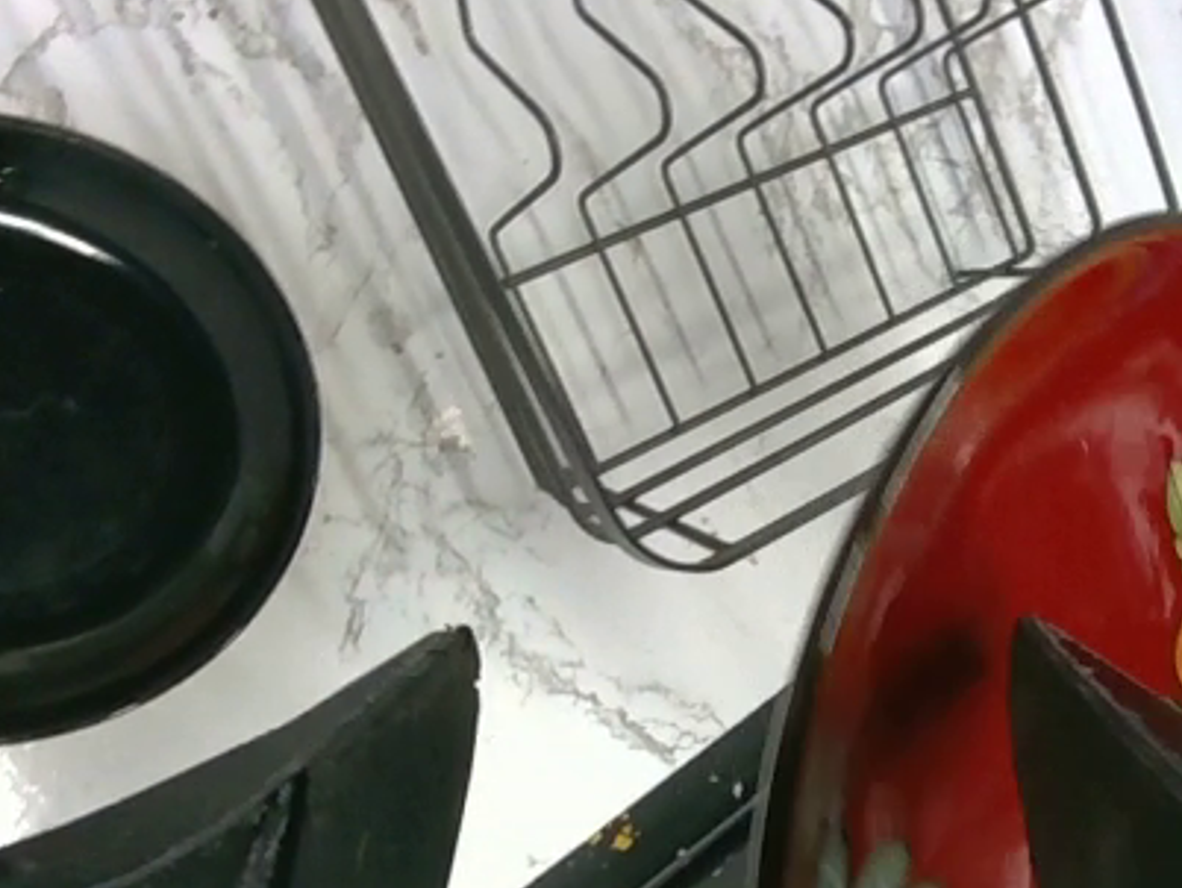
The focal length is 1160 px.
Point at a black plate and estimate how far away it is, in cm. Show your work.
Pixel: (1, 427)
Endpoints: (57, 127), (57, 733)
Span in the image = 733 - 127 = 606 px
Physical span ≈ 14.8 cm
Distance = focal length × physical span / span in the image = 1160 × 14.8 / 606 = 28.3 cm
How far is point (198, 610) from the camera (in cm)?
29.6
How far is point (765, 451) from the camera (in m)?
0.399
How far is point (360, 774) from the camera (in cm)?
10.3
